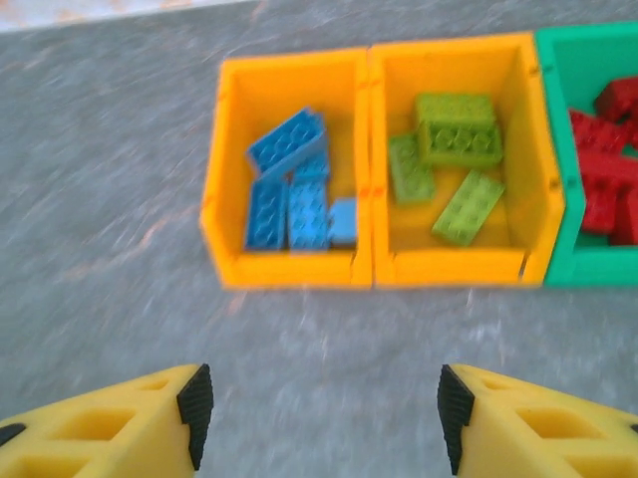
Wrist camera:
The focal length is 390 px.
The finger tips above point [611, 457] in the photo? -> yes
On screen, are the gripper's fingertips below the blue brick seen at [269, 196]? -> yes
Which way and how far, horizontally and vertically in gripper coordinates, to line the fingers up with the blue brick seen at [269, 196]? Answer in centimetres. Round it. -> left by 5, down by 5
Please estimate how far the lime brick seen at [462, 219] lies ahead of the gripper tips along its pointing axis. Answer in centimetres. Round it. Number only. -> 22
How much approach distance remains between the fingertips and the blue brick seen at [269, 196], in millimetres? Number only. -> 252
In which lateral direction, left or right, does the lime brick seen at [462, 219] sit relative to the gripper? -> right
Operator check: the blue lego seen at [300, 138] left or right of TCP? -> left
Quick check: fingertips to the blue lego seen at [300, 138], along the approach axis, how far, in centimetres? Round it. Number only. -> 26
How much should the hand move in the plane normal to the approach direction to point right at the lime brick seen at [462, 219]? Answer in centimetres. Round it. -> right by 11, down by 5
